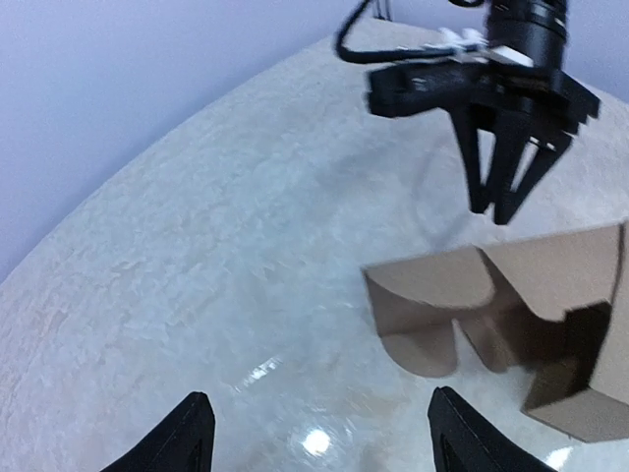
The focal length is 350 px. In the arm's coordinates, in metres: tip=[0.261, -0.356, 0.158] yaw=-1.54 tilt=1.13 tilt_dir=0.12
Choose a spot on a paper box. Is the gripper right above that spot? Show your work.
Paper box: at (543, 304)
Going straight down, the gripper lands at: (362, 442)
Error right in the picture ~ 0.099 m
Error up in the picture ~ 0.039 m
Picture right, in the arm's axes = (cos(yaw), sin(yaw)) = (cos(-1.54), sin(-1.54)) = (0.031, -1.000)
Picture up, in the arm's axes = (-sin(yaw), cos(yaw)) = (1.000, 0.031)
Move = error right * picture right + error up * picture up = 0.099 * (0.031, -1.000) + 0.039 * (1.000, 0.031) = (0.042, -0.098) m
Goal = tip + move = (0.261, -0.356) + (0.042, -0.098) = (0.303, -0.454) m
Length of the move = sqrt(0.042**2 + (-0.098)**2) = 0.107 m
Lined up (within 0.02 m)? 0.107 >= 0.02, so no
